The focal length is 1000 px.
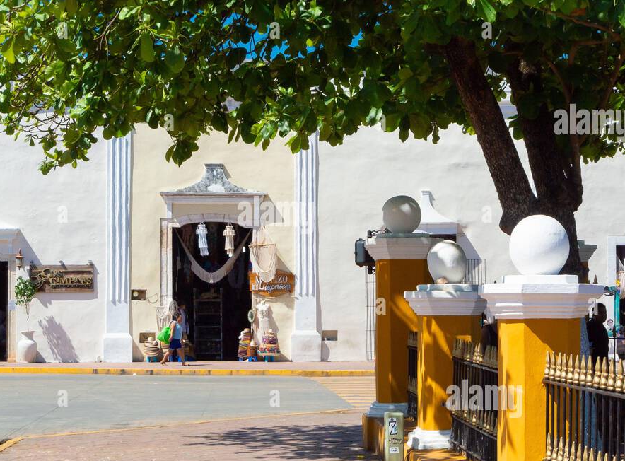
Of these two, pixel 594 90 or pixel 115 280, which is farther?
pixel 115 280

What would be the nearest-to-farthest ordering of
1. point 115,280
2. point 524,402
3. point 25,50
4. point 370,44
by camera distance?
point 524,402
point 25,50
point 370,44
point 115,280

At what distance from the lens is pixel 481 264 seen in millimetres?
26984

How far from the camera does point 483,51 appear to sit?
9.80 m

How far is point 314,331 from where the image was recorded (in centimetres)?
2679

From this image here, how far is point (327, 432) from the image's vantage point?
1327 cm

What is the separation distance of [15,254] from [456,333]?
2004 centimetres

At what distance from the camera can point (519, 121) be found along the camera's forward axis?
410 inches

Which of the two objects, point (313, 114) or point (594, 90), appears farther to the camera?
point (594, 90)

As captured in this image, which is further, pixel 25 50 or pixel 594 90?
pixel 594 90

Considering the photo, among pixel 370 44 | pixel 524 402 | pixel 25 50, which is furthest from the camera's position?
pixel 370 44

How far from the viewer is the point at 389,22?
31.2 ft

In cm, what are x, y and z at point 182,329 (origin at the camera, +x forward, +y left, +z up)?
(2626, 343, -261)

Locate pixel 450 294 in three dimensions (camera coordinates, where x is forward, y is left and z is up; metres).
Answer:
(8.70, -1.19, -0.55)

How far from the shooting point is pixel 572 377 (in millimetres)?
5802

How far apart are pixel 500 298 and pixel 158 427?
8.41m

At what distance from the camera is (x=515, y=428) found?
636 cm

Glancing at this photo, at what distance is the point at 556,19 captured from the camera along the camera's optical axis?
8741 mm

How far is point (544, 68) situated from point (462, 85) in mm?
1853

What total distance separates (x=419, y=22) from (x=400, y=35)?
5.51 feet

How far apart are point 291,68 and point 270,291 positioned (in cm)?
1782

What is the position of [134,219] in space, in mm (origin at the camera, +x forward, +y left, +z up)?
(27023, 4809, 297)

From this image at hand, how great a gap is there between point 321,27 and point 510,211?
2.36 meters
